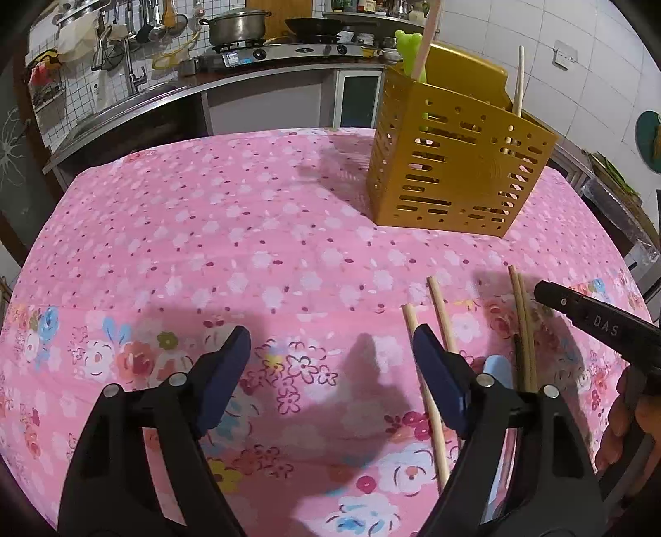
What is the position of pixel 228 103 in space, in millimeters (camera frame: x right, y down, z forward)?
(-379, -598, 762)

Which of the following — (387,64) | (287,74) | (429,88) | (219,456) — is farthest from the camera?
(387,64)

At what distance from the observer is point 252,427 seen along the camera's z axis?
116mm

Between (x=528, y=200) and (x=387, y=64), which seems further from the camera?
(x=387, y=64)

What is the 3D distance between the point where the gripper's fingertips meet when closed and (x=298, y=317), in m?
0.037

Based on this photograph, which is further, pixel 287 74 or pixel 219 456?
pixel 287 74

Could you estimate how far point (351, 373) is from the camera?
0.468ft

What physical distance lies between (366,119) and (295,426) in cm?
143.8

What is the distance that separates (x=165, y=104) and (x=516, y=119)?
0.989m

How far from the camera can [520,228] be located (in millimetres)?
244

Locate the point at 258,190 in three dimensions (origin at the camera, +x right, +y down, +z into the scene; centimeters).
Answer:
(-7.1, -7.2, 24.0)

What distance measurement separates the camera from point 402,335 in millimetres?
159

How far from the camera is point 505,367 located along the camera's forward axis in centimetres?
13.4

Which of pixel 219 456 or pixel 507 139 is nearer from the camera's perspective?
pixel 219 456

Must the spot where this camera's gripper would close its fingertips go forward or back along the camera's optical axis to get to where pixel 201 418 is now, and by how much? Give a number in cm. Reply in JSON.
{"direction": "back", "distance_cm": 7.4}

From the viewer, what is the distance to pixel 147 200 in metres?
0.224

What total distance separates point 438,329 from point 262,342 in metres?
0.119

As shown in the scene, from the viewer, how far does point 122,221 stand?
0.203m

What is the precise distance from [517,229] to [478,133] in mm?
158

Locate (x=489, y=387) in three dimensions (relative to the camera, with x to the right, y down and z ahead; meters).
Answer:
(0.052, 0.041, 0.064)

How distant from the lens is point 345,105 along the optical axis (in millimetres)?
1078

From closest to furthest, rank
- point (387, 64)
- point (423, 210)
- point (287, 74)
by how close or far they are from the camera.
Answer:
point (423, 210) → point (287, 74) → point (387, 64)

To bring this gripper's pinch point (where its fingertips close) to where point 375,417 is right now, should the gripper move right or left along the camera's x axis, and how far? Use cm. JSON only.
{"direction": "right", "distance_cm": 2.6}

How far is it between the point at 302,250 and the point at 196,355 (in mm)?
110

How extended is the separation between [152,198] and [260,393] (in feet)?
0.777

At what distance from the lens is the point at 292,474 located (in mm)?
102

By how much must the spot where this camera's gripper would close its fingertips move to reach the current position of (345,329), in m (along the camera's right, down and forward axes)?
(0.010, 0.007, 0.030)
